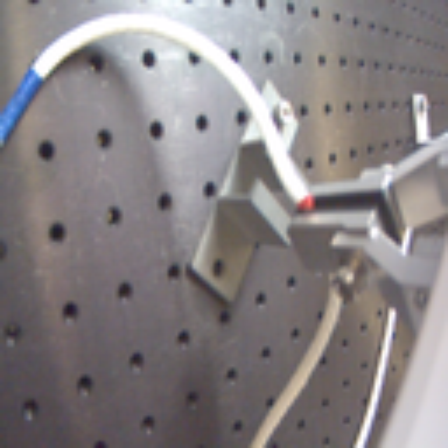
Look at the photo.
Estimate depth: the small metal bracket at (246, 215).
16.7 cm
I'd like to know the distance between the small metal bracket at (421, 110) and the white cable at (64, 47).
31.4 cm
